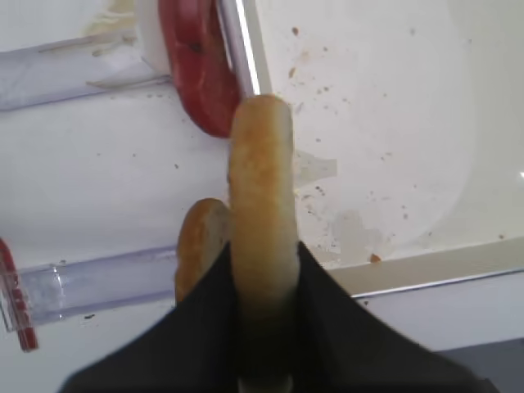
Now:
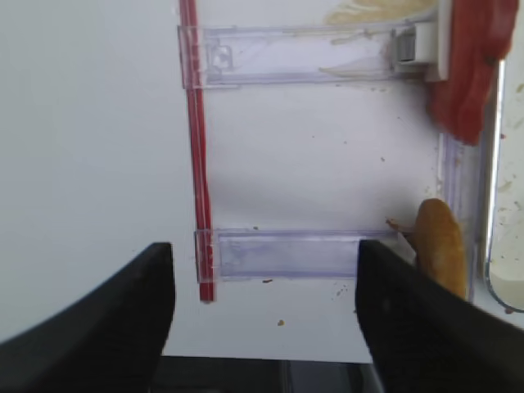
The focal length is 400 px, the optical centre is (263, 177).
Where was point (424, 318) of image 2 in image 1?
on the gripper
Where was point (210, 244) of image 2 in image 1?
[16, 287]
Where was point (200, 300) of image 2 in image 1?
[22, 350]
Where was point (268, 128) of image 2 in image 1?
[49, 152]
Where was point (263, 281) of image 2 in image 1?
[84, 317]
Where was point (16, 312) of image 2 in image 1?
out of view
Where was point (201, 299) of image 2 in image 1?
[23, 348]
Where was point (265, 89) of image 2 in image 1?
[36, 112]
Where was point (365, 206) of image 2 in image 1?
[170, 218]
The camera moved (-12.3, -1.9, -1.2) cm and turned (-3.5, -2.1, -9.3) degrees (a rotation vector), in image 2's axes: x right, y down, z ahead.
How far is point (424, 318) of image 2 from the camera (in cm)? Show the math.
Same point in image 1: it moves with the camera, so can't triangulate
Depth by eye: about 7.6 cm
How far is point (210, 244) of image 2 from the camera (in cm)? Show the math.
Same point in image 1: (16, 287)
Lens distortion: small
With the camera's turn undone = (16, 287) rotated by (3.5, 2.1, 9.3) degrees = (26, 221)
Disparity in x = 26 - 210 = -184 px
Pixels from centre = 26 - 263 = -237 px
Depth = (focal length * move right - pixels from centre * move ahead) / disparity = (400 * (-12.3) - (-237) * (-1.2)) / (-184) = (-4920 - 284.4) / (-184) = -5204.4 / (-184) = 28.3 cm
